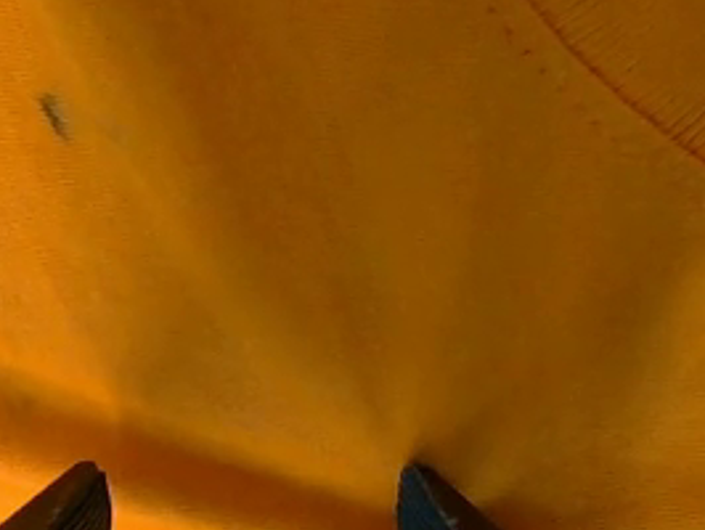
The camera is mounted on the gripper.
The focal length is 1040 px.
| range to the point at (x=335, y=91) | 10.6 cm |
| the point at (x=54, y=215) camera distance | 13.0 cm |
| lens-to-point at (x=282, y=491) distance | 15.0 cm |
